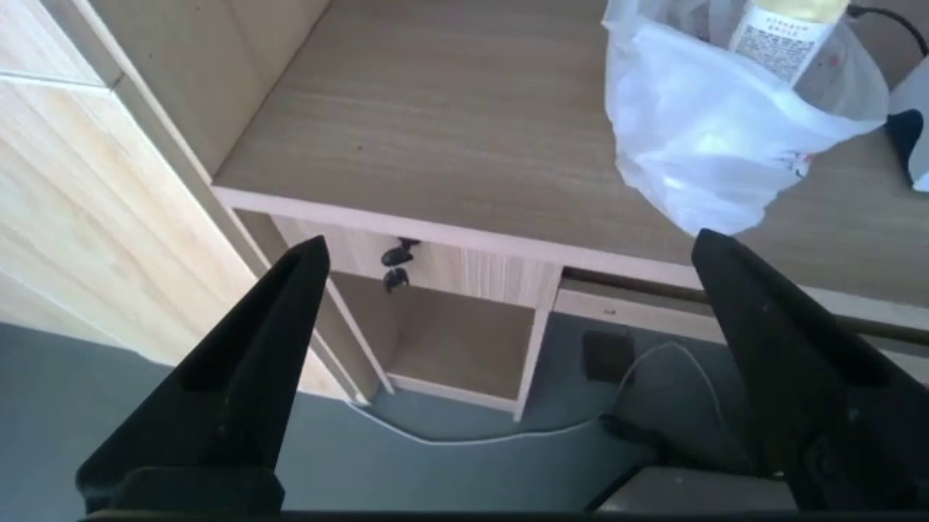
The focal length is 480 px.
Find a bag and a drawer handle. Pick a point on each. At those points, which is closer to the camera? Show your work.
Bag: at (711, 118), depth ≈ 32.8 cm
Drawer handle: at (397, 273), depth ≈ 46.5 cm
Depths: 32.8 < 46.5
Answer: bag
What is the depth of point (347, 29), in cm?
54.2
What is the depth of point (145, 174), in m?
0.41
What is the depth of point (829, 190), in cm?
41.5
